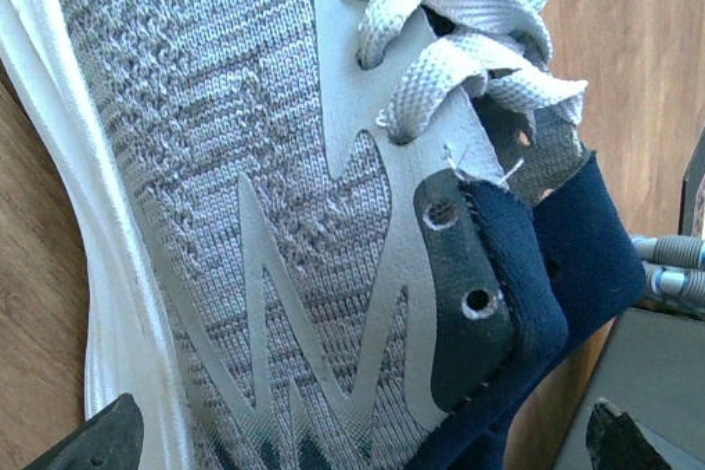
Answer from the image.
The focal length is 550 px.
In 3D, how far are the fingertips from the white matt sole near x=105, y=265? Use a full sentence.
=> The separation between the fingertips and the white matt sole near x=105, y=265 measures 7.1 cm.
